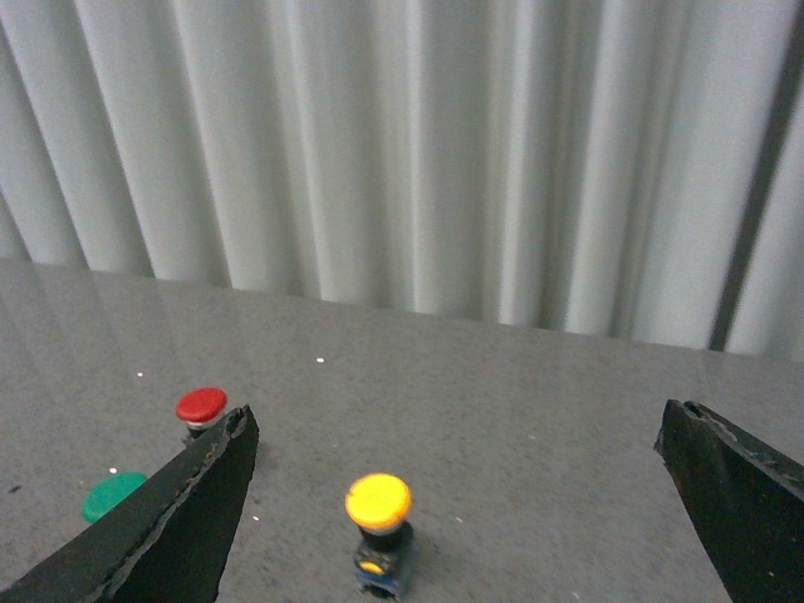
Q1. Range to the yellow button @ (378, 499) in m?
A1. 0.298 metres

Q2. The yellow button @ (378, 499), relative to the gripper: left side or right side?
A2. Left

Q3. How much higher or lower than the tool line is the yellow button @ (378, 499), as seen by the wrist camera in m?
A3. Down: 0.179 metres

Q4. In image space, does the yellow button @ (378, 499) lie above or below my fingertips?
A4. Below

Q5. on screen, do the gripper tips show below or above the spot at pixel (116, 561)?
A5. Above

